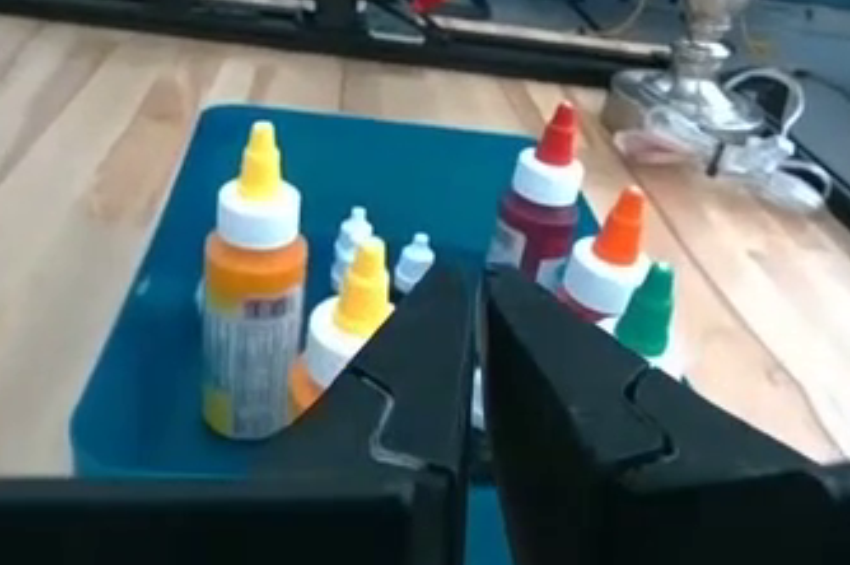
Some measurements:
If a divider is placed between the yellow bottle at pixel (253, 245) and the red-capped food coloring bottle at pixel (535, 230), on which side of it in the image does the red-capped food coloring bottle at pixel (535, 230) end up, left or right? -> Right.
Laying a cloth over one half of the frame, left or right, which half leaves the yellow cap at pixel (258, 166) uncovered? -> Right.
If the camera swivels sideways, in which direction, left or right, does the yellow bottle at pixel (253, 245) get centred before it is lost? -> Left.
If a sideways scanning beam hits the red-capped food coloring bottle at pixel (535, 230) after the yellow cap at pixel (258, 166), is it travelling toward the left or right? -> Right.
